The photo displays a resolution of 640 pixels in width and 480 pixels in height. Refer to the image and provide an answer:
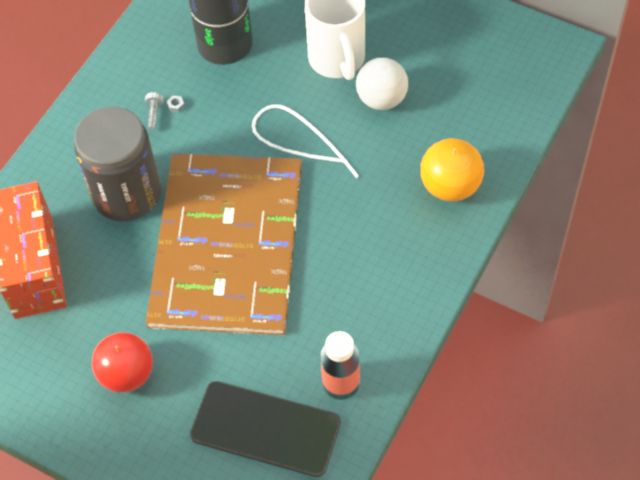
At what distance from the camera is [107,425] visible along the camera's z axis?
148.4 cm

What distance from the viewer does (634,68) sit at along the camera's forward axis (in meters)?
2.807

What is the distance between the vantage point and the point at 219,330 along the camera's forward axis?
1.539 m

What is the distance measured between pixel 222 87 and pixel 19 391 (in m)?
0.486

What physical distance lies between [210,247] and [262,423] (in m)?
0.239

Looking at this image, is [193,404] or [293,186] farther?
[293,186]

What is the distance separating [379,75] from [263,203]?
0.220m

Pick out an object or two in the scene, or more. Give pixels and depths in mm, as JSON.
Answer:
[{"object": "mug", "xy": [336, 41], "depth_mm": 1654}, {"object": "box", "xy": [28, 253], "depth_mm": 1507}]

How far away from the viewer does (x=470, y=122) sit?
1.678 meters

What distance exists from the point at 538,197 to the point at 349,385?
0.813 meters

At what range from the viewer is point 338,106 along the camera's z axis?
169.7 cm

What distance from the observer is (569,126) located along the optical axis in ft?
6.450

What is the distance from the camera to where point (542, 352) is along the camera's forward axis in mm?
2478

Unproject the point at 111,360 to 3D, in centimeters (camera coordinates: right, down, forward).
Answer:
(-23.5, 13.6, 145.7)

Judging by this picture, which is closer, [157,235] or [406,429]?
[157,235]

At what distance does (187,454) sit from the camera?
146.4 centimetres

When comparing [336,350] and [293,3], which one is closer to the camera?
[336,350]

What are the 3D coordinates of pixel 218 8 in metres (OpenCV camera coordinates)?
(-0.128, -0.293, 1.638)
